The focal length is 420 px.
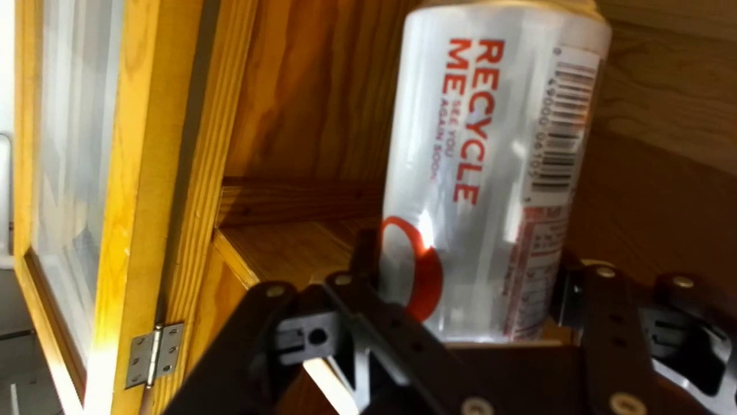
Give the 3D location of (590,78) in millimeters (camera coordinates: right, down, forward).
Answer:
(58, -34, 112)

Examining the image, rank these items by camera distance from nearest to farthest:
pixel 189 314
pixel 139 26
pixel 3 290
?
pixel 139 26 → pixel 189 314 → pixel 3 290

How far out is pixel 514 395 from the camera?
0.273 ft

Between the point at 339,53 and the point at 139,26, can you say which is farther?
the point at 339,53

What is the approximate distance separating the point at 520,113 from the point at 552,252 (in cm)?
4.3

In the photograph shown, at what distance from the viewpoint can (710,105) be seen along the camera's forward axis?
1.559ft

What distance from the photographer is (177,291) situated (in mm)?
373

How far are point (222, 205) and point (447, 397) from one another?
324 mm

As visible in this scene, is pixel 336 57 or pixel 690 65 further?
pixel 690 65

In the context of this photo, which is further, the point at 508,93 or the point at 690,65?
the point at 690,65

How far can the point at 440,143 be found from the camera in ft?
0.384

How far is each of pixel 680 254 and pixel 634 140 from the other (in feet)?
0.487

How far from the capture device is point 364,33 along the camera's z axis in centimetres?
40.2

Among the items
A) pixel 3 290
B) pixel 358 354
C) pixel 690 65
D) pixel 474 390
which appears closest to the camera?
pixel 474 390

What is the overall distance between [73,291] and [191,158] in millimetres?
288

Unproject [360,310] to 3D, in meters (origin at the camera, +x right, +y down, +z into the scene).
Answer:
(-0.003, 0.025, 0.104)

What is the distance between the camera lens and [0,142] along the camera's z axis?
2.293 metres

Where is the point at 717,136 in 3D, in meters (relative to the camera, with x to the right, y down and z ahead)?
(0.387, -0.079, 0.473)

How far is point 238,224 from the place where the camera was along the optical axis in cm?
38.1

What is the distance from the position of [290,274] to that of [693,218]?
1.547 ft

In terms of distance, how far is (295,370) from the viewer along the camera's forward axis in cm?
11.9

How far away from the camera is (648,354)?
0.085 meters

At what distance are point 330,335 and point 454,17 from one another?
9.2 centimetres
